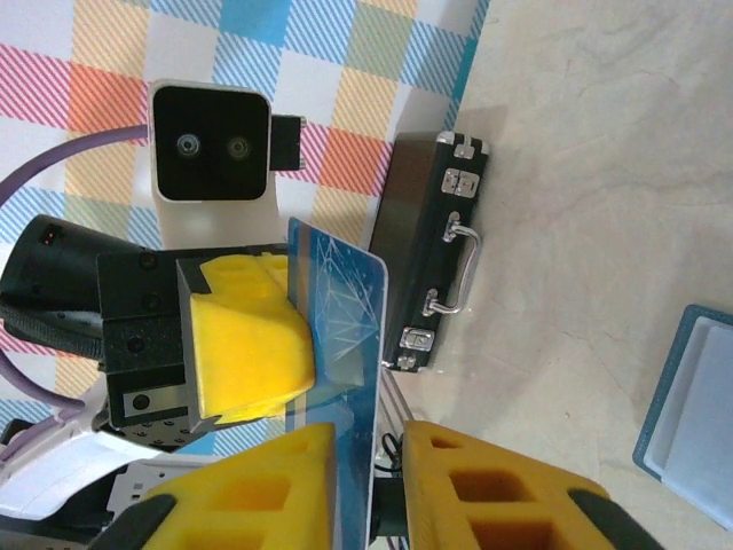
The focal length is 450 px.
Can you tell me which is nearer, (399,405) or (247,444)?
(399,405)

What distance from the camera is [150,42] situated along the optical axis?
58.9 centimetres

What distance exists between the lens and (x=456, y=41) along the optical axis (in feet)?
2.196

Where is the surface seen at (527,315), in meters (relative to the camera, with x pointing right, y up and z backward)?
(0.152, -0.036, -0.410)

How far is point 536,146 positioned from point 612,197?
0.404 ft

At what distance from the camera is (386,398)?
28.06 inches

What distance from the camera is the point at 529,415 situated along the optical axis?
38.5cm

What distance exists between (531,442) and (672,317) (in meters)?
0.161

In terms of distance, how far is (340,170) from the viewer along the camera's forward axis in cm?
69.7

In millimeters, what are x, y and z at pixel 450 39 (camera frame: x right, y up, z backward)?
(134, 354, -667)

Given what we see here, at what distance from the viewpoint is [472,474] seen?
7.1 centimetres

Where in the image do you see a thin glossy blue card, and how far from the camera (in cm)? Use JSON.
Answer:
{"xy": [351, 304], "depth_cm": 9.1}

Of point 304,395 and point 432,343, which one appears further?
point 432,343

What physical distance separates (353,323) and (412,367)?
0.504m

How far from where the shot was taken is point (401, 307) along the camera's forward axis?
0.545 metres

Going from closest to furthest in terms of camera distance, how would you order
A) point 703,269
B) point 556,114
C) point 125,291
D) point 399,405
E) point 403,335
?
1. point 125,291
2. point 703,269
3. point 556,114
4. point 403,335
5. point 399,405

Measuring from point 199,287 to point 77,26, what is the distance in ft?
2.067

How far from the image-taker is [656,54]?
31.6 cm
